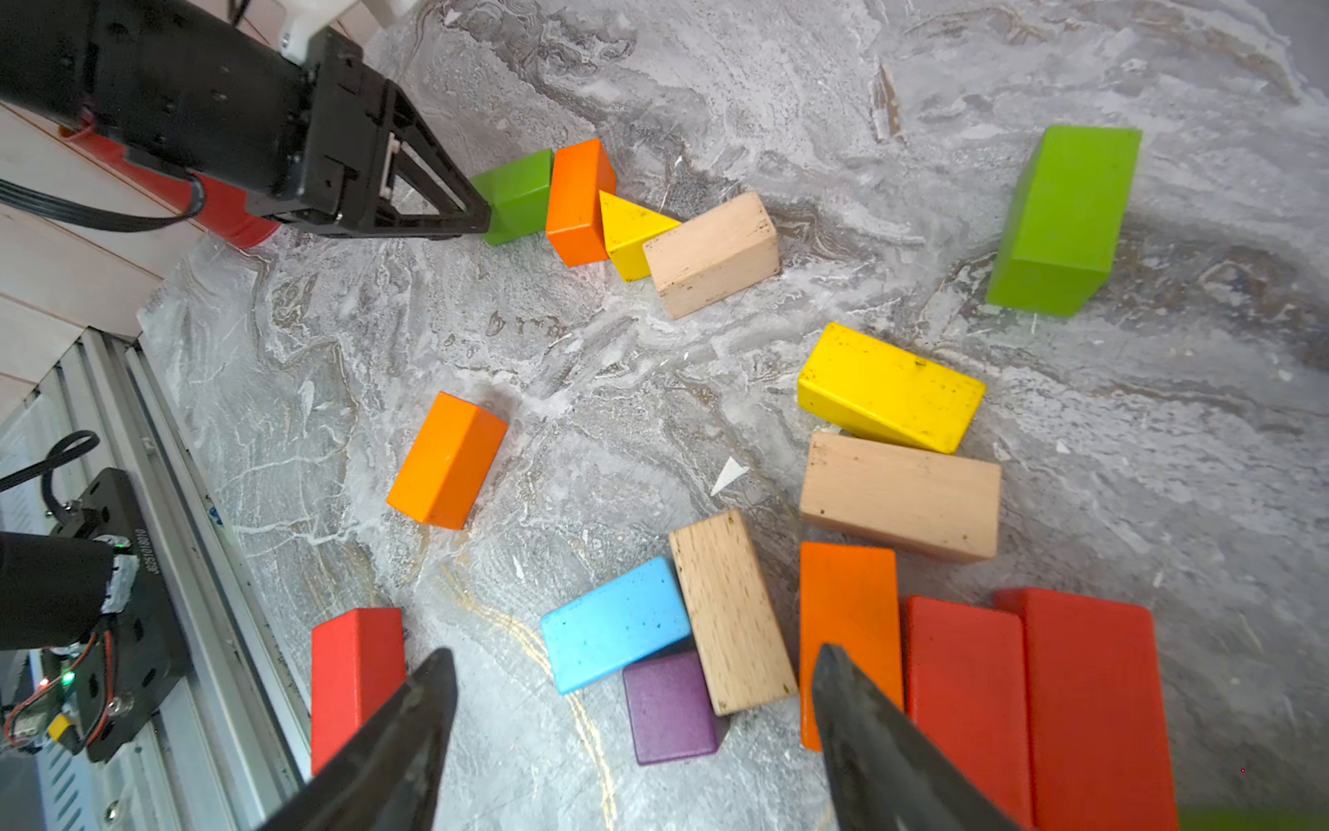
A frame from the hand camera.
the pale wood brick at 729,612 width across (cm)	2.9
depth at the pale wood brick at 729,612 (cm)	16.6
required jaw opening for the purple cube at 669,708 (cm)	3.0
length of the blue brick at 616,623 (cm)	5.8
